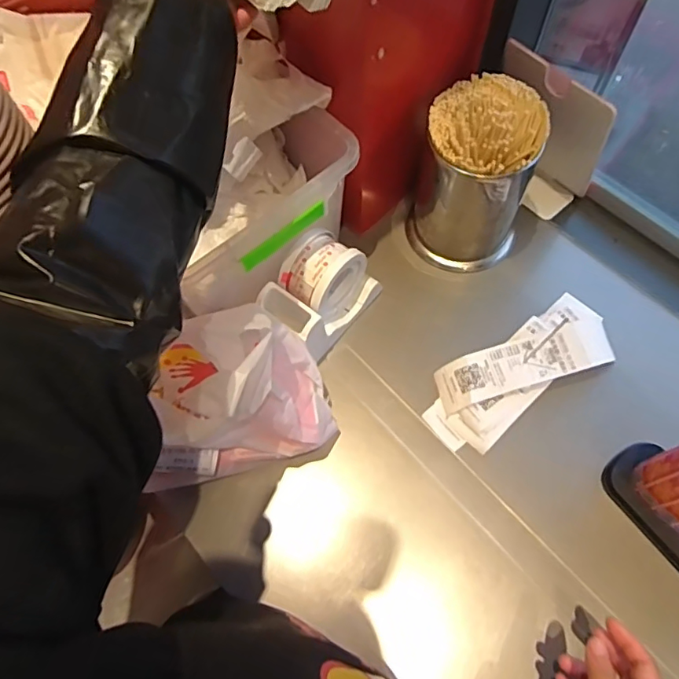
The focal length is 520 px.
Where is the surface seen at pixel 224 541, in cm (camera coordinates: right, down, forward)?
(-12.3, 21.5, 55.4)

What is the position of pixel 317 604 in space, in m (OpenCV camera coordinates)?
(-0.023, 0.270, 0.528)

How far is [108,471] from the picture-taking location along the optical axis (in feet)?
0.854

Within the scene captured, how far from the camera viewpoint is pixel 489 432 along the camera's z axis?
1.906ft

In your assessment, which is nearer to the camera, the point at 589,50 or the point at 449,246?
the point at 449,246

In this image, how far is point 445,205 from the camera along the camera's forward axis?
24.65 inches

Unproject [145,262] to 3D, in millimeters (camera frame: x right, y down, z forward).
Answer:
(-115, -46, 309)

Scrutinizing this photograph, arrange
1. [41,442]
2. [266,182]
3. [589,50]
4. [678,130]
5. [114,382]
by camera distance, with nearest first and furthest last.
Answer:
1. [41,442]
2. [114,382]
3. [266,182]
4. [589,50]
5. [678,130]

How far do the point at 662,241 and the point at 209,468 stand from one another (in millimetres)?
629

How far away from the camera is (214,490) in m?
0.570

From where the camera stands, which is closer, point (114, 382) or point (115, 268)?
point (114, 382)

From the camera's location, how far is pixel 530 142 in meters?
0.561

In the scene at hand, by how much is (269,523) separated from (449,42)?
0.572 metres

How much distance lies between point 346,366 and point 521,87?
1.196 feet

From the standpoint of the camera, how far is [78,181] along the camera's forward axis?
0.948 ft

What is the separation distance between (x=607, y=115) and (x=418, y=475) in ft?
1.419

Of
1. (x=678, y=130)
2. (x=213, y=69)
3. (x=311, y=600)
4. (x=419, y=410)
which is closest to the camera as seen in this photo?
(x=213, y=69)

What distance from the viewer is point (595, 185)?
704 millimetres

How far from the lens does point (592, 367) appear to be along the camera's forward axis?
22.65 inches

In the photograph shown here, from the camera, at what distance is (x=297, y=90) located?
523mm

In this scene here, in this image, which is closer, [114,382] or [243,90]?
[114,382]

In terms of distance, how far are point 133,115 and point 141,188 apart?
4.2 cm

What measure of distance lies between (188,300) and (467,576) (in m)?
0.422
